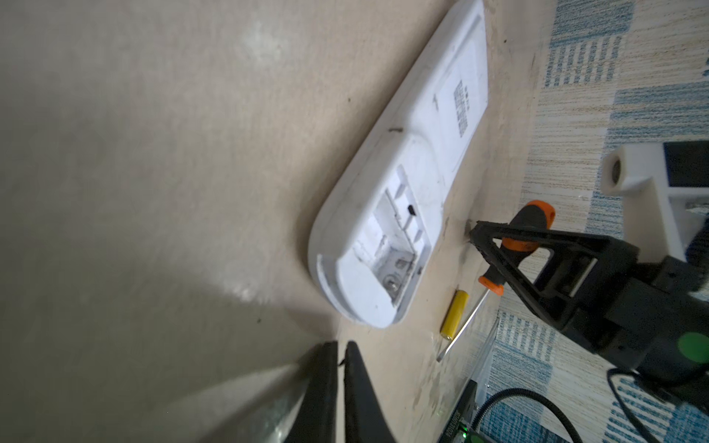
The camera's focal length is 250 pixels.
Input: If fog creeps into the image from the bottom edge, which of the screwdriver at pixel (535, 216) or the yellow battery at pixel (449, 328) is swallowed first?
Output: the yellow battery
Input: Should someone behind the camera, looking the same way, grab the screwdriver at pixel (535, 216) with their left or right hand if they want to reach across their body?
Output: left
